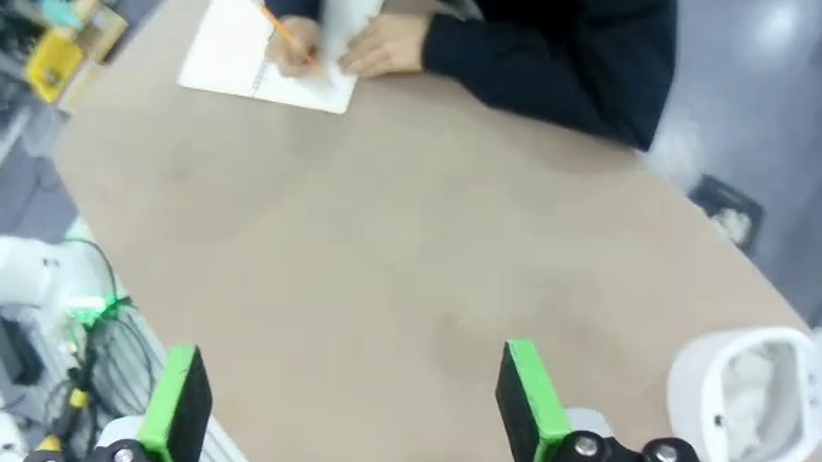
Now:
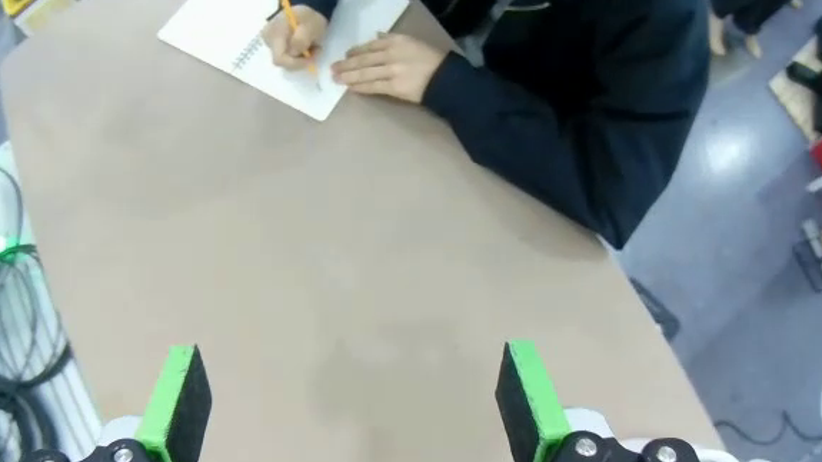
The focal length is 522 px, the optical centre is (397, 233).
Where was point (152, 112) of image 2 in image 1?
[195, 151]
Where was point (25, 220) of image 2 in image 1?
[116, 277]
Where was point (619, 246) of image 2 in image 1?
[645, 148]
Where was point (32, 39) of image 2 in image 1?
[75, 116]
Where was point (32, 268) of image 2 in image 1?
[134, 316]
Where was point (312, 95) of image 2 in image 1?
[327, 92]
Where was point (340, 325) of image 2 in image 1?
[405, 289]
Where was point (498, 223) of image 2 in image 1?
[525, 158]
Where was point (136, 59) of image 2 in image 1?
[168, 109]
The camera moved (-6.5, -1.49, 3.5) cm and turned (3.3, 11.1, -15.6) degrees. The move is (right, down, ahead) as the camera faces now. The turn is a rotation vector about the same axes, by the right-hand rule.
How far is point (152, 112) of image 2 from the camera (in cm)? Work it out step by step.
In image 1: (195, 151)
Lens distortion: too large to triangulate
Depth ≈ 60.2 cm
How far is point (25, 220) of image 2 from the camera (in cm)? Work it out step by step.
In image 1: (116, 277)
Lens distortion: too large to triangulate
Depth ≈ 69.4 cm
